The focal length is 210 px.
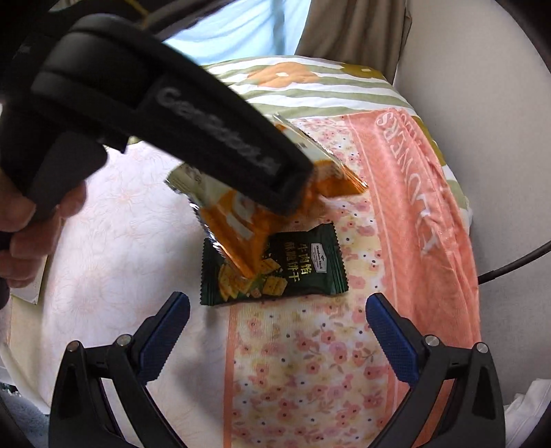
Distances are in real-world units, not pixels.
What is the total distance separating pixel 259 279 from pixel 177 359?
0.074 meters

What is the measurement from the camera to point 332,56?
0.713 m

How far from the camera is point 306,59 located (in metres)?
0.661

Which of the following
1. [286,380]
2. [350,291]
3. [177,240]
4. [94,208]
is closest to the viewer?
[286,380]

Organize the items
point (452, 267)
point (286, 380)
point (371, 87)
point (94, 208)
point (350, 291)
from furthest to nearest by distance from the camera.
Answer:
point (371, 87) → point (94, 208) → point (350, 291) → point (286, 380) → point (452, 267)

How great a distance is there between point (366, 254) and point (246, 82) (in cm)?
70.7

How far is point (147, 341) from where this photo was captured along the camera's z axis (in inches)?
2.46

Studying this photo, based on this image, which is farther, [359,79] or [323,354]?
[359,79]

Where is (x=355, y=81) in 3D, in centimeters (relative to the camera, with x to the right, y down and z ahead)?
(28.2, -53.7, 56.2)

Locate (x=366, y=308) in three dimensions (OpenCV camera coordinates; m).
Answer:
(0.049, 0.040, 0.102)

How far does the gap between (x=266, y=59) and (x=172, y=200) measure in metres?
0.848

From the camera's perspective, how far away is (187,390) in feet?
0.308

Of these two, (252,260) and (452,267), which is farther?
(252,260)

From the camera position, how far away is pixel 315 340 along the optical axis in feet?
0.354

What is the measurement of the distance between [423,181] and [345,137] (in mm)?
98

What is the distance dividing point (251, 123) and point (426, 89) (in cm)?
94.5

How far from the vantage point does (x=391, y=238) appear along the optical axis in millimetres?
133

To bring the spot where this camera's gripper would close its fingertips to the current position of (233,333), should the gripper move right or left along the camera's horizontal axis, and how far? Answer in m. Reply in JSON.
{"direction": "left", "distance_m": 0.026}

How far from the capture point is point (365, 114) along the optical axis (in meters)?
0.198

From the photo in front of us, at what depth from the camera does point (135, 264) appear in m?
0.132

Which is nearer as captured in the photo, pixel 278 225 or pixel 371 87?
pixel 278 225

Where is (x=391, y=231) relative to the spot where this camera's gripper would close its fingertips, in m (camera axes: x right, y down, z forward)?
(0.081, -0.039, 0.006)

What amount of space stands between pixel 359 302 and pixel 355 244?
0.127ft

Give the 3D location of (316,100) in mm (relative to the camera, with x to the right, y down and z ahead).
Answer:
(112, -368, 493)

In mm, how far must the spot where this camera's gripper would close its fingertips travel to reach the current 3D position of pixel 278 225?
43

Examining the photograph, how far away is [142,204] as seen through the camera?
0.158 meters

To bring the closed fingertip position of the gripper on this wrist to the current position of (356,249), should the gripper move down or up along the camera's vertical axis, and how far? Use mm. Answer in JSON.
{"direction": "up", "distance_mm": 26}
